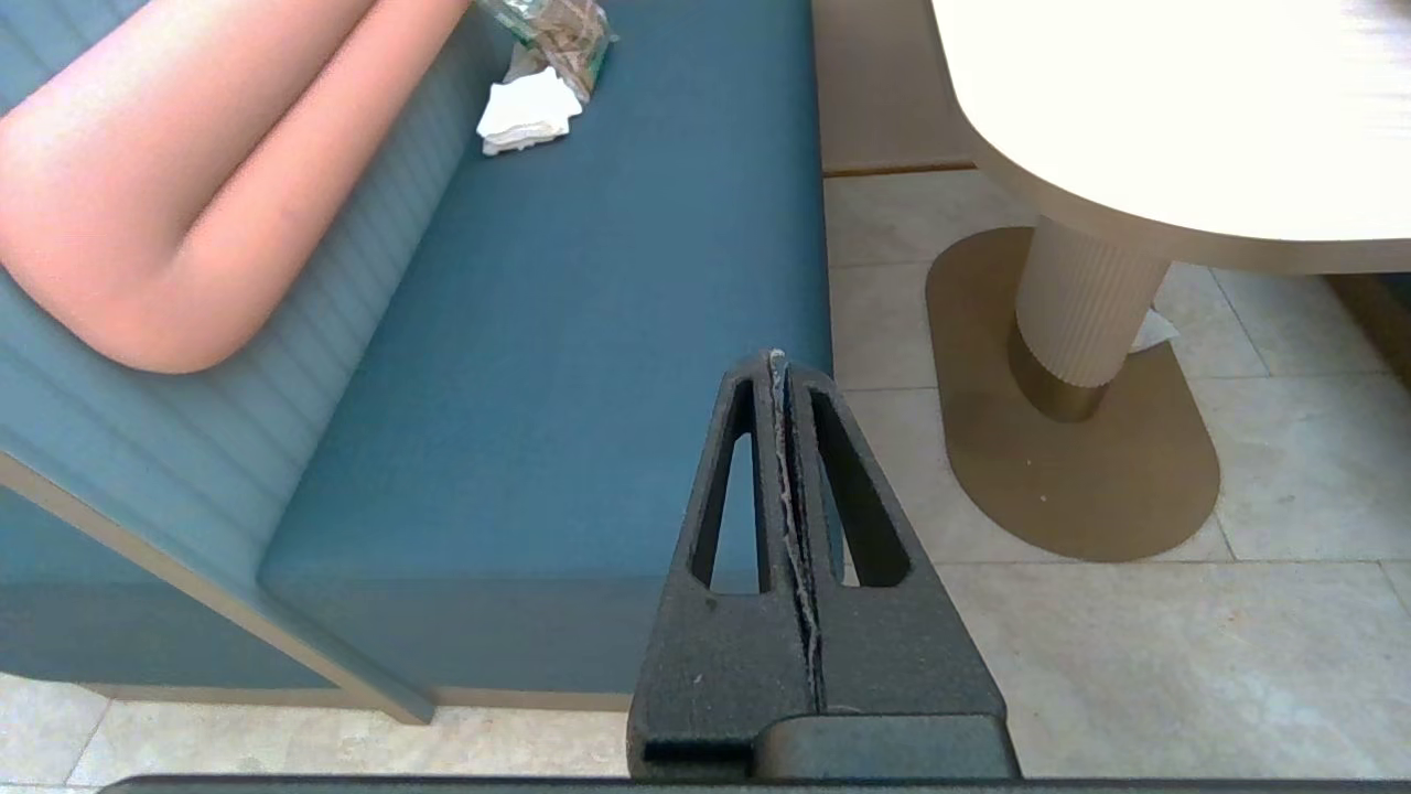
<question>Not the length, the width: how wide is the ribbed pedestal, in mm? Tell me briefly.</question>
<answer>Around 406 millimeters across.</answer>
<question>How far is the ribbed pedestal from me, looking through this camera, in mm? Answer in a sentence.</question>
<answer>I'd estimate 997 millimeters.</answer>
